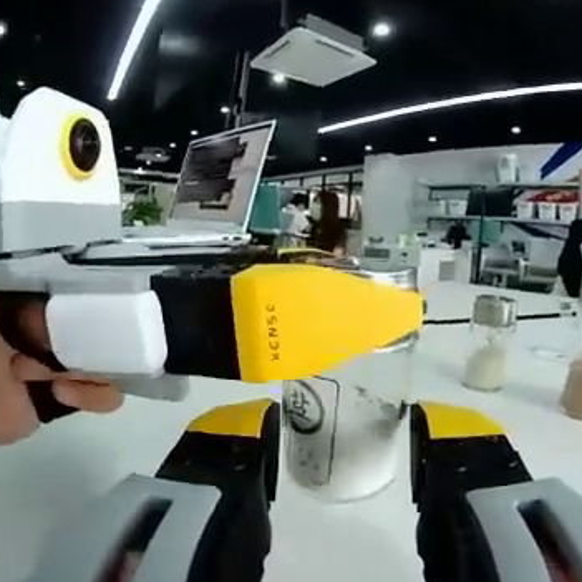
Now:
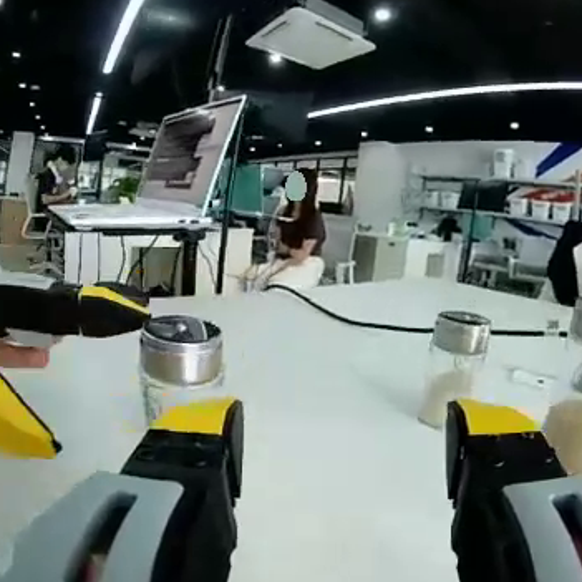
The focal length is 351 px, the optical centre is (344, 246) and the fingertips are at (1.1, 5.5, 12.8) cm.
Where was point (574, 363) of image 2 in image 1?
out of view
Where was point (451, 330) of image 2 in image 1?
[484, 307]
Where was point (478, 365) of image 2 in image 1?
[509, 338]
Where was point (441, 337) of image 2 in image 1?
[477, 314]
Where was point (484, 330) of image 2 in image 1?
[512, 306]
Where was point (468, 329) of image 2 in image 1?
[499, 305]
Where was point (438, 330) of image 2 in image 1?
[473, 310]
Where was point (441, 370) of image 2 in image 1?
[478, 345]
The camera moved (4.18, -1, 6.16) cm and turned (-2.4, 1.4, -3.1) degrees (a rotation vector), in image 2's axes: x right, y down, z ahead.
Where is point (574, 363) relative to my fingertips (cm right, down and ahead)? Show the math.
Same point in image 1: out of view, so can't triangulate
Depth by eye ~ 18.0 cm
Right of the camera ~ 14.8 cm
Down from the camera ~ 7.6 cm
Offset = (right, down, depth) - fingertips = (14.8, 7.6, 18.0) - (1.1, 5.5, 12.8) = (13.7, 2.1, 5.2) cm
Between the fingers? no
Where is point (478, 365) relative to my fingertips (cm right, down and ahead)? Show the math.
Same point in image 1: (509, 338)
Lens distortion: large, but it mostly cancels out here
Without the rotation = (509, 338) rotated by (2.4, -1.4, 3.1) degrees = (492, 330)
Parallax in y = 330 - 365 = -35 px
Pixels from centre = 330 - 246 = 84 px
Depth = (focal length * move down - pixels from centre * move ahead) / parallax = (351 * (-1) - 84 * 6.16) / (-35) = (-351 - 517.44) / (-35) = -868.44 / (-35) = 24.8 cm
Right of the camera ~ 10.5 cm
Down from the camera ~ 9.3 cm
Offset = (right, down, depth) - fingertips = (10.5, 9.3, 24.8) - (1.1, 5.5, 12.8) = (9.4, 3.8, 12.0) cm
Between the fingers? no
